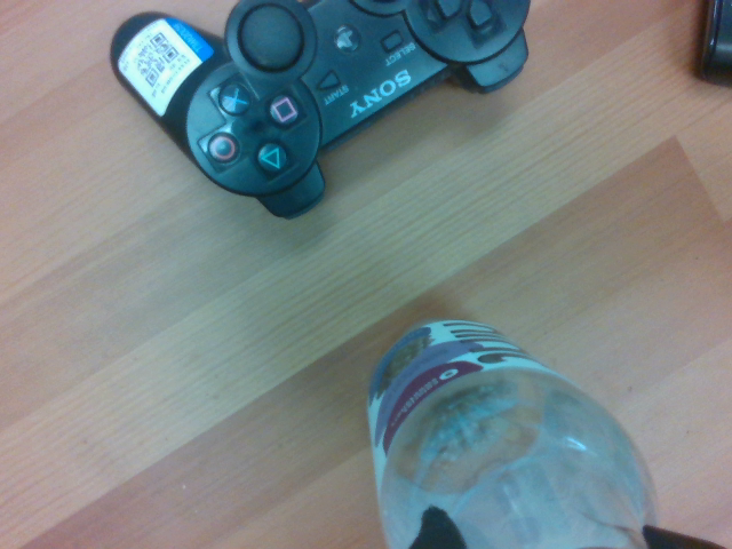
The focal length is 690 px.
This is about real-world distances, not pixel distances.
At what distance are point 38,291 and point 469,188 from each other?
173mm

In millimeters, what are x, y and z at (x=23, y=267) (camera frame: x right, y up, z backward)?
(-131, 0, -267)

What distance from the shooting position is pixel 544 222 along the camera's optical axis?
285mm

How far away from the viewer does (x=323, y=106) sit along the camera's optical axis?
231 mm

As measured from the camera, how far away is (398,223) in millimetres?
279

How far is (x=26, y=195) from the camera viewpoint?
0.872ft

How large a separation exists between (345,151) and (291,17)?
6.9 cm

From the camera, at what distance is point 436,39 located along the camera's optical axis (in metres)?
0.230

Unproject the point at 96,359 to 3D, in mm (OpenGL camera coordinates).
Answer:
(-105, -36, -271)

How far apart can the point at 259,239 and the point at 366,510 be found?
0.388ft

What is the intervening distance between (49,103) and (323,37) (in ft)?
0.373

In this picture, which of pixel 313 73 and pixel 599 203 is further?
pixel 599 203

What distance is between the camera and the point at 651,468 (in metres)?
0.294

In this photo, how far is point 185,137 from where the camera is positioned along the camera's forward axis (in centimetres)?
22.8

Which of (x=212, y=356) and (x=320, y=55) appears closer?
(x=320, y=55)

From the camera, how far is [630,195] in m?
0.287

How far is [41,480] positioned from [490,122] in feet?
0.740

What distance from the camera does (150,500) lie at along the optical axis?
10.84 inches

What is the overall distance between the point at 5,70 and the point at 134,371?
0.123 meters

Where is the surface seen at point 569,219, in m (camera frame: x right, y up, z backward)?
(0.083, 0.020, -0.285)
